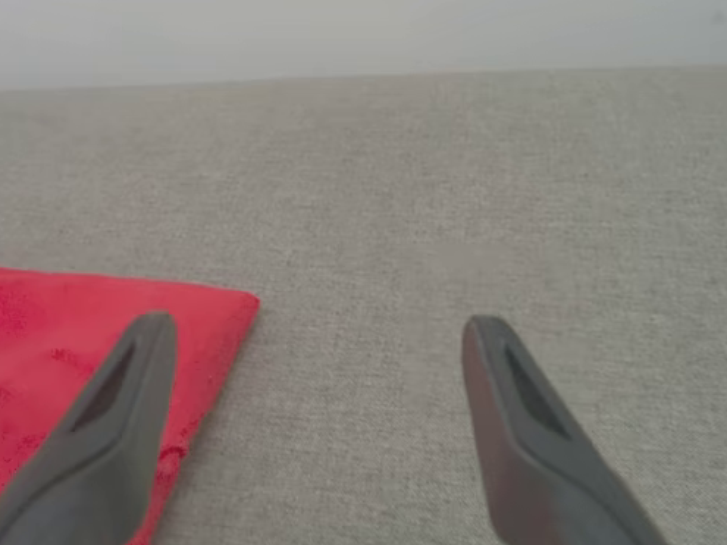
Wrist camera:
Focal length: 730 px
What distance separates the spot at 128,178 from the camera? 346 millimetres
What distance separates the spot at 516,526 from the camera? 89 millimetres
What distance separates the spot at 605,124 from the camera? 341 millimetres
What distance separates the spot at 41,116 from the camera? 420 millimetres
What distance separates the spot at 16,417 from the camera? 197 millimetres
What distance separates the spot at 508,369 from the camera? 99 millimetres
